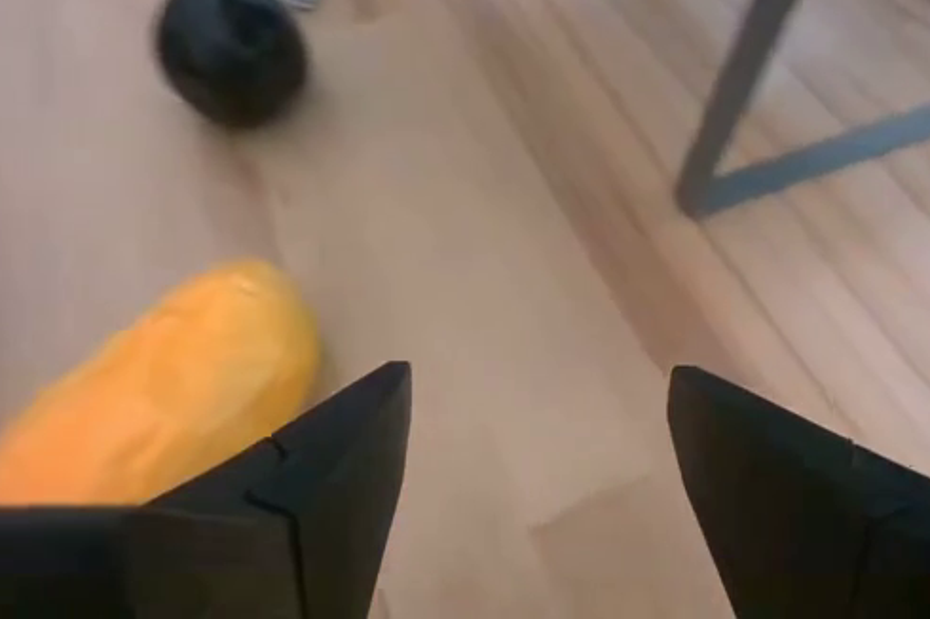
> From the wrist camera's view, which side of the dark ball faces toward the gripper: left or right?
Right
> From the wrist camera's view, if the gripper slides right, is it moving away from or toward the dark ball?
Away from
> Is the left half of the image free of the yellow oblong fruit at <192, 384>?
No
